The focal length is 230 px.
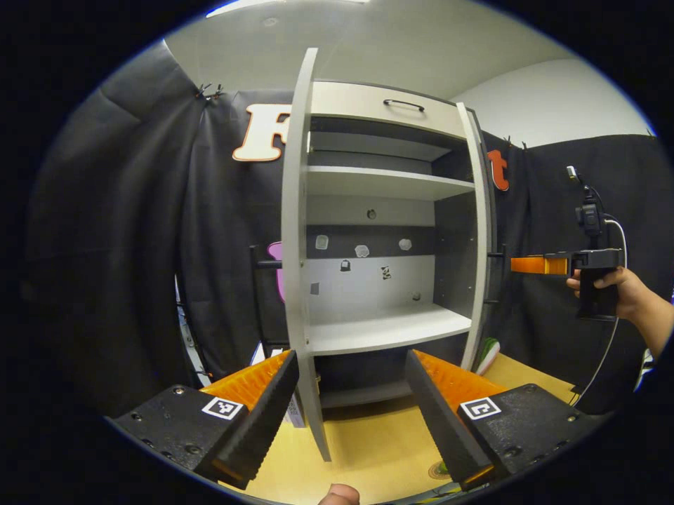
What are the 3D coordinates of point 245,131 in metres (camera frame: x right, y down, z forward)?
(-0.355, -0.515, 0.681)

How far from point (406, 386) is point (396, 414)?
153 mm

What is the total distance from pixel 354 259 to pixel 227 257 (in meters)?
0.448

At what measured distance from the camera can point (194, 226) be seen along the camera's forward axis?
661 mm

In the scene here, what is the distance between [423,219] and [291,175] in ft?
2.176

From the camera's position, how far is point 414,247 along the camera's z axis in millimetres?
747

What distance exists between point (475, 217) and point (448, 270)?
0.756 ft

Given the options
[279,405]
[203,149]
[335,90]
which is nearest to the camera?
[279,405]

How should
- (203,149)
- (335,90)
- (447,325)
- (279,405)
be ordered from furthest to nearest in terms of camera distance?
(203,149)
(447,325)
(335,90)
(279,405)

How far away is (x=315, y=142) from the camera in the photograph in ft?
1.956

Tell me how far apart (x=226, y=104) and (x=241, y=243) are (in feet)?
2.202

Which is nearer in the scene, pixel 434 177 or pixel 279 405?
pixel 279 405

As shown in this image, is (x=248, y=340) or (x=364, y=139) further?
(x=248, y=340)

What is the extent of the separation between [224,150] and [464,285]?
0.977 meters

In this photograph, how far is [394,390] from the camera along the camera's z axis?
0.495 metres

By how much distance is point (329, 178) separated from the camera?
0.499 m

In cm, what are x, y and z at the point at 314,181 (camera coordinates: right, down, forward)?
(-5.7, -19.6, 51.8)

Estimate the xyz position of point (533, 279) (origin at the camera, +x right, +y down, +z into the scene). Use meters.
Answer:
(0.951, 0.147, 0.776)

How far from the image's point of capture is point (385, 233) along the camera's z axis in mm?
723

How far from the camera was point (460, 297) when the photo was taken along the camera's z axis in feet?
1.995

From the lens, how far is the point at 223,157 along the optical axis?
68.4cm

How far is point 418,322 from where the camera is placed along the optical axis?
1.914 feet

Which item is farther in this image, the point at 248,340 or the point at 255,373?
the point at 248,340
